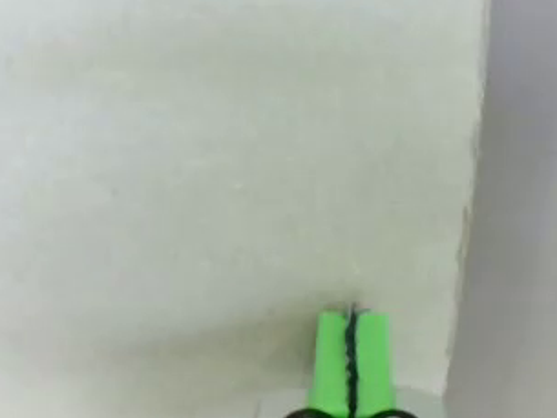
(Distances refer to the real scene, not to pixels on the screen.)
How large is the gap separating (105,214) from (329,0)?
2.82 inches

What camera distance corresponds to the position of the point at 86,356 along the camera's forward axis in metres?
0.168

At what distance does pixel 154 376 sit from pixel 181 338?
0.015 m

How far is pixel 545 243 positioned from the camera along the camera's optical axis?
0.218 m

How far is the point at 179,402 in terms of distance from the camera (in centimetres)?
17.2

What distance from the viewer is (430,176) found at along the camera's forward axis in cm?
15.0

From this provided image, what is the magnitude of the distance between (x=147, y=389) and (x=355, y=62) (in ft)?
0.328

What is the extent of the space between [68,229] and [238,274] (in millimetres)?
43

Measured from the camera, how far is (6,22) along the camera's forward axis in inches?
5.46

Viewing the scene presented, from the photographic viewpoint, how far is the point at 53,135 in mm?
148

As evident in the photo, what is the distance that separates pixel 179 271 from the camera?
15.9cm

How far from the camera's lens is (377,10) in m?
0.137

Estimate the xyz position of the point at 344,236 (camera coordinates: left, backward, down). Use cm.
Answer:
(-1.5, -15.5, 0.6)

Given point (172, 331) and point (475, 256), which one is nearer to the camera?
point (172, 331)

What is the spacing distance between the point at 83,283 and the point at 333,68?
8.0cm

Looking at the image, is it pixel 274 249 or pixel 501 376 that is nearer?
pixel 274 249

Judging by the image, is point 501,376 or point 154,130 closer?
point 154,130

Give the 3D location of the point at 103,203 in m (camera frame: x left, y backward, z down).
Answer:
(0.041, -0.153, -0.001)

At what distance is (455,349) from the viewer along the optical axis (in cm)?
23.5

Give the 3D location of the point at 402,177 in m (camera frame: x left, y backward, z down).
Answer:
(-0.028, -0.150, -0.007)

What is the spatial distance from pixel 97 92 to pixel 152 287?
0.049 meters
